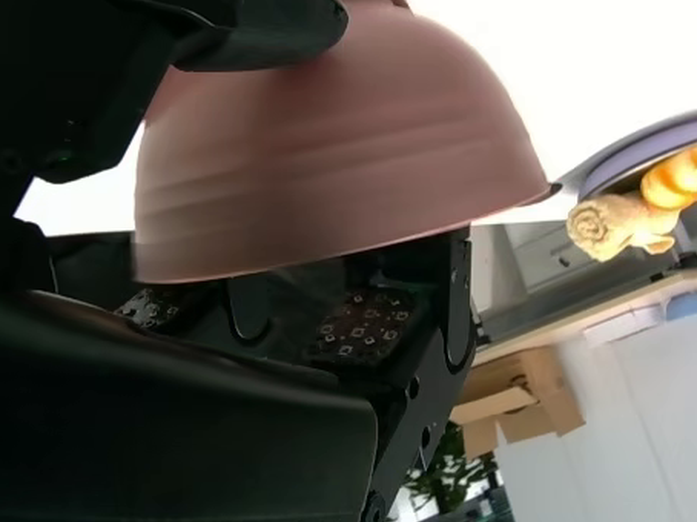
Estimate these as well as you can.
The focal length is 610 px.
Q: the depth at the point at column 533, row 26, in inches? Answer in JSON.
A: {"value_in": 14.2}
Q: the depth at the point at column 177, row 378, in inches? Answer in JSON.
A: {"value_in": 2.6}
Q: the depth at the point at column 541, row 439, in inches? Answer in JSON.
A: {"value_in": 81.5}
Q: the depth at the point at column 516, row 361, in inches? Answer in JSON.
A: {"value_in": 79.1}
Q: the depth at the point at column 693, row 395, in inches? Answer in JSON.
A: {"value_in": 69.3}
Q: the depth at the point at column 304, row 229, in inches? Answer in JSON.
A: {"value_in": 4.1}
